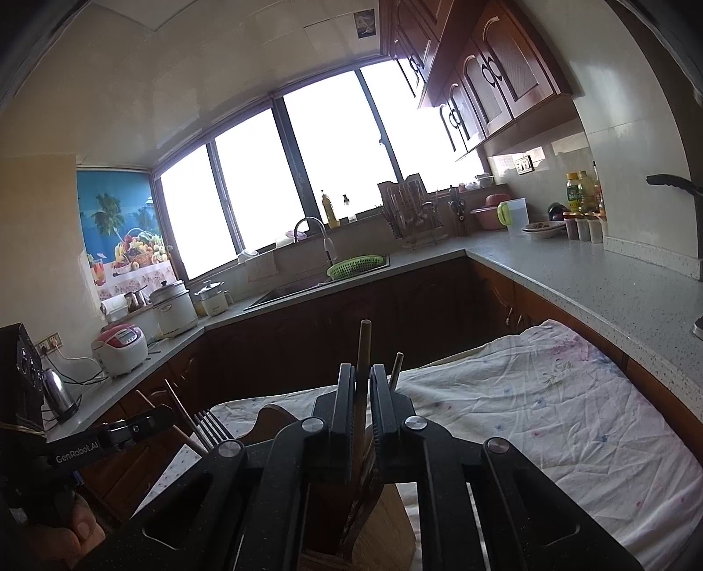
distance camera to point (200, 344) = 129.2 centimetres
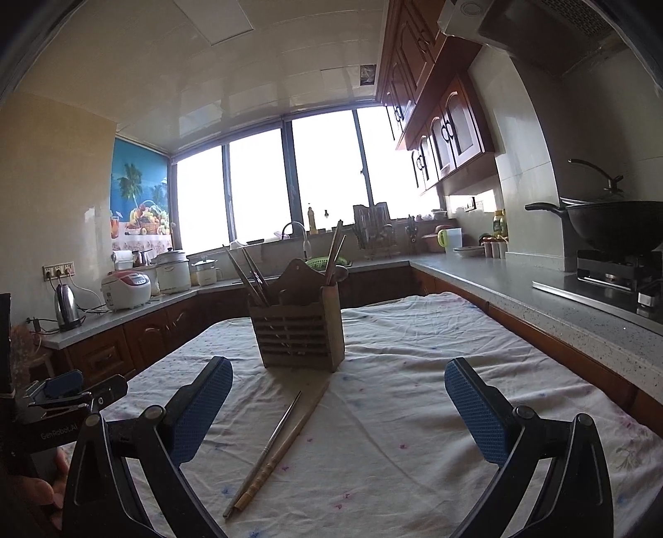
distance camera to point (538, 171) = 55.9 centimetres
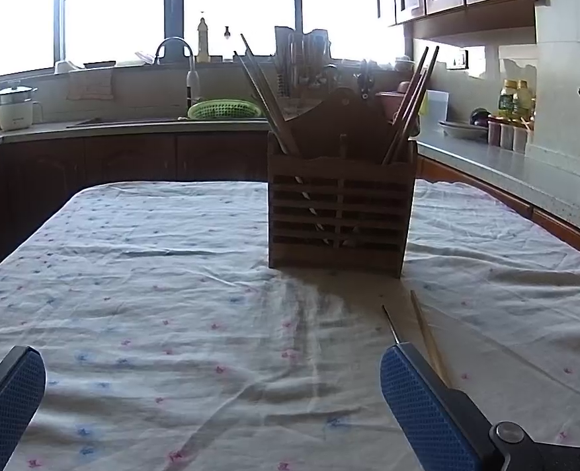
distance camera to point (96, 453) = 17.8 centimetres
